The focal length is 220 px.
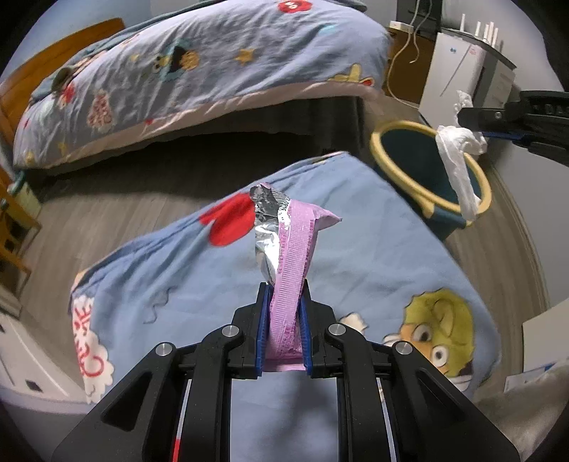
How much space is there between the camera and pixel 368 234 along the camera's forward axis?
0.26m

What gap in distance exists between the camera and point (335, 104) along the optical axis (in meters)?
0.43

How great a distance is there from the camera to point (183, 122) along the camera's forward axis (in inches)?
17.79

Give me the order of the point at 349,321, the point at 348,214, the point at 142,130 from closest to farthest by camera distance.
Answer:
the point at 349,321 < the point at 348,214 < the point at 142,130

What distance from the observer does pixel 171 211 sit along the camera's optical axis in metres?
0.59

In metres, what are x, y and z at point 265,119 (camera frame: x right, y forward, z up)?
(-0.048, 0.482, 0.283)

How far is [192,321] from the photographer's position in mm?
207

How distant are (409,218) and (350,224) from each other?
0.09 metres

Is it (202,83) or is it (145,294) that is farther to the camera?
(202,83)

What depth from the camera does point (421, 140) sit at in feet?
1.27

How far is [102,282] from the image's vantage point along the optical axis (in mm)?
208

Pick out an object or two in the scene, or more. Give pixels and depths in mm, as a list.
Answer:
- blue cover [373, 256]: 242 mm
- purple wrapper [290, 249]: 108 mm

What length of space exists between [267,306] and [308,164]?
27.1 cm

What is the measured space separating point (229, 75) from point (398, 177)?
40.3 cm

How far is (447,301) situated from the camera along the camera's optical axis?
202 millimetres

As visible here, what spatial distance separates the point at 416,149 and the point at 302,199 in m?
0.34

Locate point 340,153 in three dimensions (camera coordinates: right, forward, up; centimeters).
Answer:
(9.5, 34.7, 13.8)

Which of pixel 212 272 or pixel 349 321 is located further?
pixel 212 272
